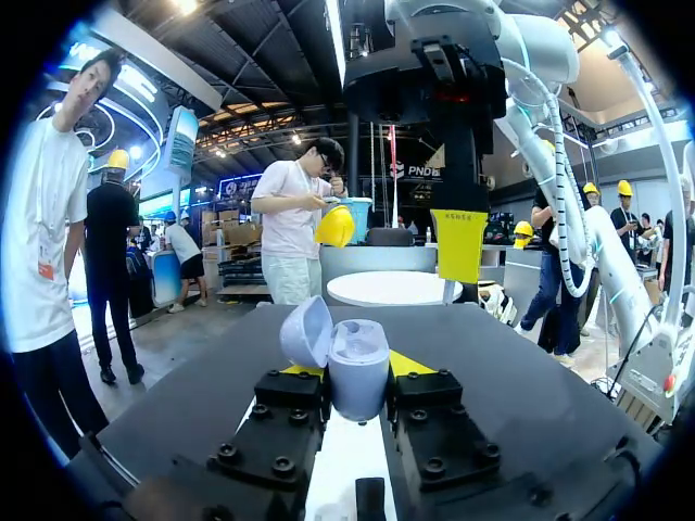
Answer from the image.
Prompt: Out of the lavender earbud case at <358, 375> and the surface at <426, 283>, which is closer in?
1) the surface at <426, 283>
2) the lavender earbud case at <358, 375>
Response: 2

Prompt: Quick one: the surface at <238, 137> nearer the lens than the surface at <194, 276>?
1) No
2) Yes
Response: 1

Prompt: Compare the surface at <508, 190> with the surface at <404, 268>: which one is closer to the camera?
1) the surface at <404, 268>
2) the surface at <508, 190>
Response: 1

